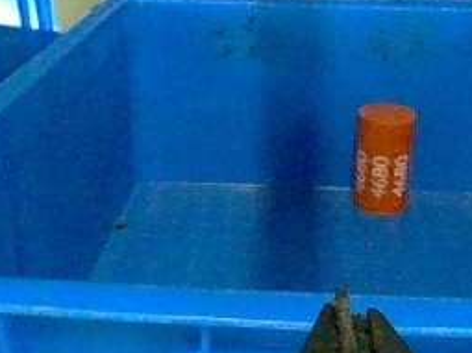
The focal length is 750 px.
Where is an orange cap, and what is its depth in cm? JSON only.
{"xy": [384, 124], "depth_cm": 55.7}
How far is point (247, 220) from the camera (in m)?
0.58
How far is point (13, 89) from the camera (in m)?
0.35
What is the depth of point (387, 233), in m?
0.56
